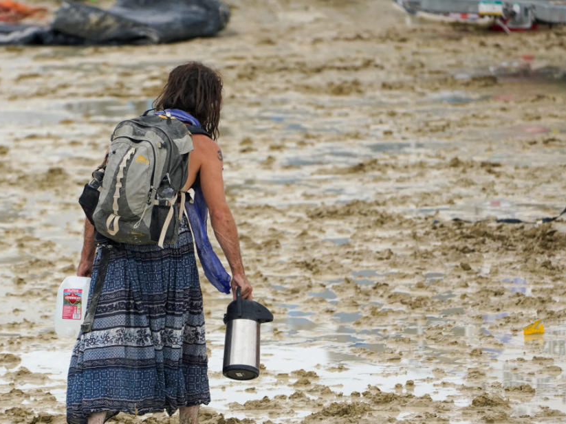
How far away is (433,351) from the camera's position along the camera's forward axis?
9845 millimetres

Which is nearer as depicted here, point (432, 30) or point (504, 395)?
point (504, 395)

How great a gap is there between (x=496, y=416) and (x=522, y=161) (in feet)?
34.8

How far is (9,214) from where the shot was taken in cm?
1594

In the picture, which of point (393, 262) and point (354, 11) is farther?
point (354, 11)

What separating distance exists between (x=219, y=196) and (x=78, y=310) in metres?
0.74

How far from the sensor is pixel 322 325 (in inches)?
428

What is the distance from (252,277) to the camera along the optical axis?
12695 mm

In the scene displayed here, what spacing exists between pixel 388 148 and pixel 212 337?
9676 mm

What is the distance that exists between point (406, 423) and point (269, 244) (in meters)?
6.17

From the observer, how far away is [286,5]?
44.4 meters

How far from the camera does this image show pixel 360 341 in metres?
10.3

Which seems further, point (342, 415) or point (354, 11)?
point (354, 11)

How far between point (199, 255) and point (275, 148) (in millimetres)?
12684

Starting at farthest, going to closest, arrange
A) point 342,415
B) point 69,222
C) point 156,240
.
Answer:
point 69,222 → point 342,415 → point 156,240

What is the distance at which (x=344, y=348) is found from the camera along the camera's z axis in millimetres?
10078

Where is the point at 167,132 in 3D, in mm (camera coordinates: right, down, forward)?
(-421, -288, 6929)

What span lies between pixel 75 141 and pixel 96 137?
1.49 ft

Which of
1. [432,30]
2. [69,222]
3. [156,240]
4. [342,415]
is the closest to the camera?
[156,240]

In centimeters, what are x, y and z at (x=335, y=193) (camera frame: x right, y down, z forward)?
(47, -16, 1689)

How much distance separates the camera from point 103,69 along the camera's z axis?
3050 centimetres

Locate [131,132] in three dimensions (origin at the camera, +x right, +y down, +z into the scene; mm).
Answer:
(-545, -286, 6824)

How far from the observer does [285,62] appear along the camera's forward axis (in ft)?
101
